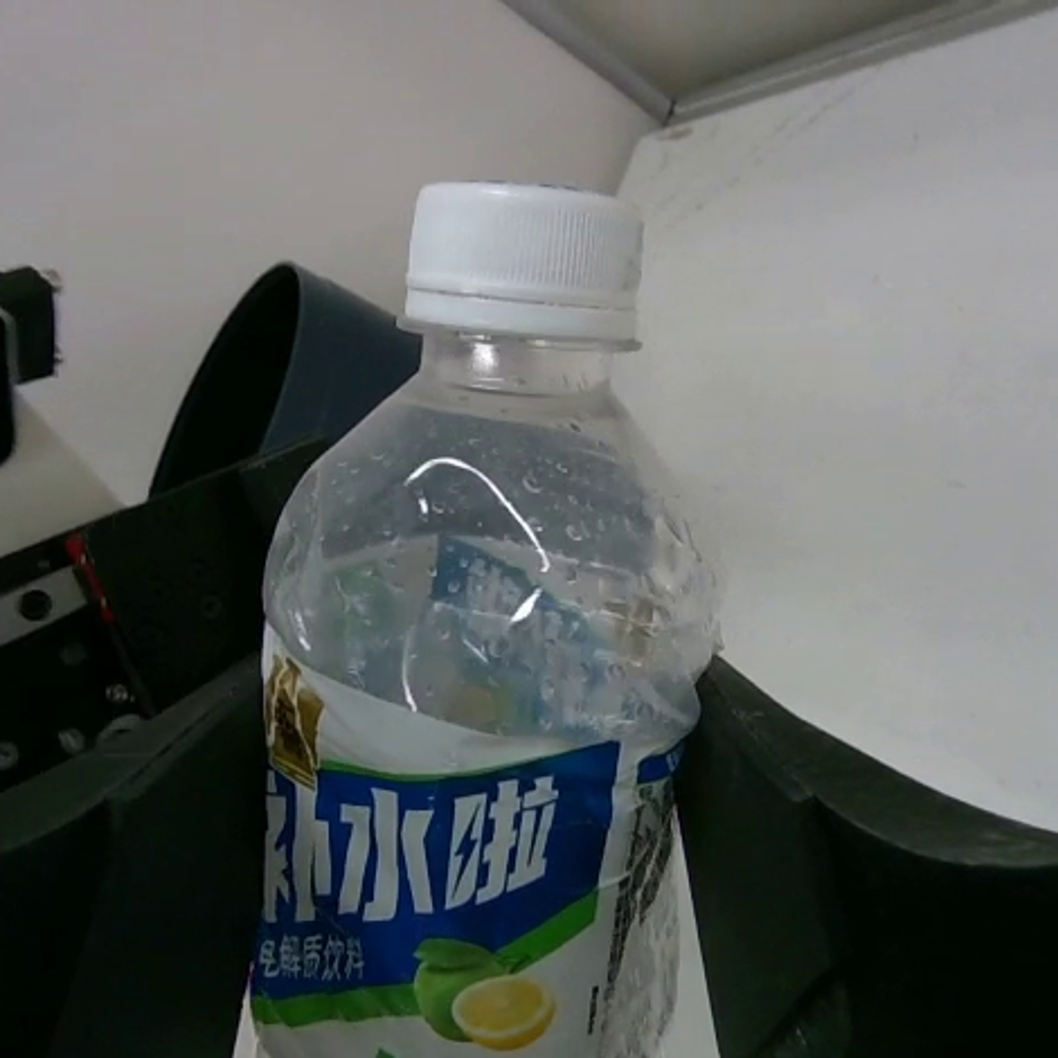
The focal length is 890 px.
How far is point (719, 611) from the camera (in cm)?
51.6
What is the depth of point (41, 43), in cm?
57.3
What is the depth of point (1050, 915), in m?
0.046
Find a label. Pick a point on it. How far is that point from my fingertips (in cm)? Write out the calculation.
Where the fingertips would meet: pixel (482, 662), depth ≈ 14.9 cm
Label: pixel (471, 921), depth ≈ 10.4 cm
Ahead = object depth − fingertip depth = 10.4 − 14.9 = -4.5 cm
Right of the fingertips ≈ 0.0 cm
Down from the fingertips ≈ 2.5 cm
Total distance = √(ahead² + right² + down²) = √((-4.5)² + 0.0² + 2.5²) = 5.1 cm
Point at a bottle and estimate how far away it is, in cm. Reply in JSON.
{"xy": [491, 595], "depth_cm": 10.6}
